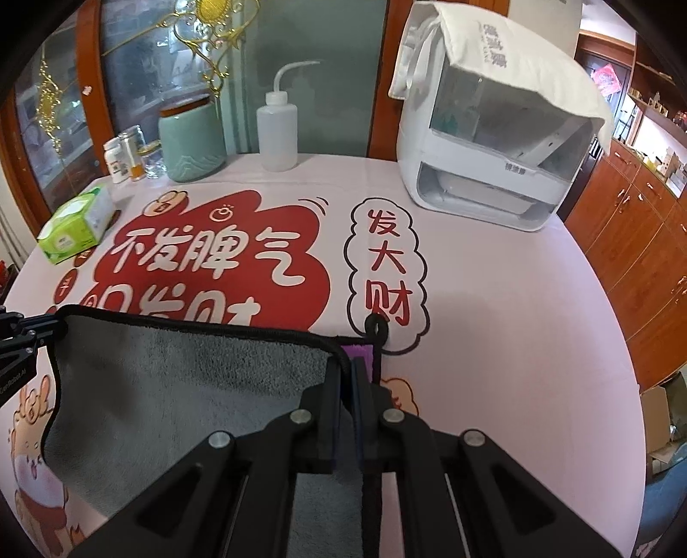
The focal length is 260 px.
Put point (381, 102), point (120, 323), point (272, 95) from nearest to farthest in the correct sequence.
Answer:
point (120, 323)
point (272, 95)
point (381, 102)

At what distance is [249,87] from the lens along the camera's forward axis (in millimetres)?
349

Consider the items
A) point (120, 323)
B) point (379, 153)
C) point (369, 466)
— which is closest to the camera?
point (369, 466)

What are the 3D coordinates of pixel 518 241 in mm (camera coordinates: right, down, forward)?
(260, -80, 324)

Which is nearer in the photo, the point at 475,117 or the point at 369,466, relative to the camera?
the point at 369,466

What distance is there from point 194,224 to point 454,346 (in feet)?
1.094

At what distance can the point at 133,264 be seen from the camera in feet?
0.809

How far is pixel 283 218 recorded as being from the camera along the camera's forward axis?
0.304 metres

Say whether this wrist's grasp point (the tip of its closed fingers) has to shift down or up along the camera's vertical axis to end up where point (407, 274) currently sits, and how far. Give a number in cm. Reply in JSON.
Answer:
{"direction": "up", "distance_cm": 5.8}

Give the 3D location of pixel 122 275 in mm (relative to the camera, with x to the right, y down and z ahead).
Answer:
(-271, -24, 235)

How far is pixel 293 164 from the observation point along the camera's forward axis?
0.380 meters

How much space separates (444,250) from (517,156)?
16.6 cm

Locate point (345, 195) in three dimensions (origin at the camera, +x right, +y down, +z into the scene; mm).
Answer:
(2, -137, 343)

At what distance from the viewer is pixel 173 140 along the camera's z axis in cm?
29.2

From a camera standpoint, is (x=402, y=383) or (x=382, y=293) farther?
(x=382, y=293)

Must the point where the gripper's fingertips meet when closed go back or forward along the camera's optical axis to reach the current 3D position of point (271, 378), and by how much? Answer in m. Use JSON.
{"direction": "forward", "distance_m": 0.053}

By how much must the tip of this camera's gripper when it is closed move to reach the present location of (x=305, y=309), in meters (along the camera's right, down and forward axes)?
(-0.036, -0.024, 0.101)

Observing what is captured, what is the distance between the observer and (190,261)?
255 mm

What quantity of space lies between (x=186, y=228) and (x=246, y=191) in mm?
104

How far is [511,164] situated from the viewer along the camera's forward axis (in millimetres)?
239

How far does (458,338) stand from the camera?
0.223m

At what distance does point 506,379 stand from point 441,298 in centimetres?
10.4

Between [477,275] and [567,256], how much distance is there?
23.9 centimetres

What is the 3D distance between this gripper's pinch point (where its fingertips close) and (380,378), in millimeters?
71

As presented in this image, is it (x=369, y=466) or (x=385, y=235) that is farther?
(x=385, y=235)

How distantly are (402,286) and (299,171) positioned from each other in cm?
26.1

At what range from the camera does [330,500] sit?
0.427 ft
